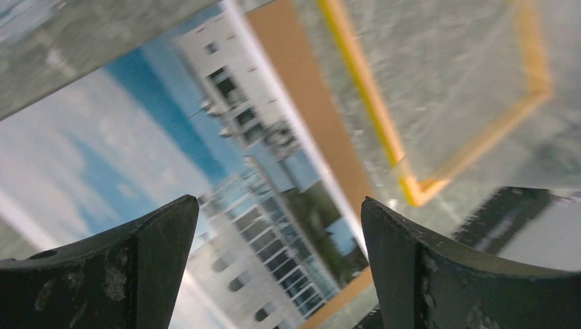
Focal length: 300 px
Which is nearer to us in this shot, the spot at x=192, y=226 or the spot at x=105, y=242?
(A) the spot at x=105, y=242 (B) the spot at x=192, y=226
A
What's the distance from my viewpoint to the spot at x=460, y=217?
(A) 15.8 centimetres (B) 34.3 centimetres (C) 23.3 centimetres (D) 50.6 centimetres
D
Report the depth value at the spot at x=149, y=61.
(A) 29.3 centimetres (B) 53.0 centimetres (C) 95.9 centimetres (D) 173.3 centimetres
A
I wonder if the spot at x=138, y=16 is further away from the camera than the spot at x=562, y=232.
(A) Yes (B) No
B
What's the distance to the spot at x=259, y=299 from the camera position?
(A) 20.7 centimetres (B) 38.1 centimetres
B
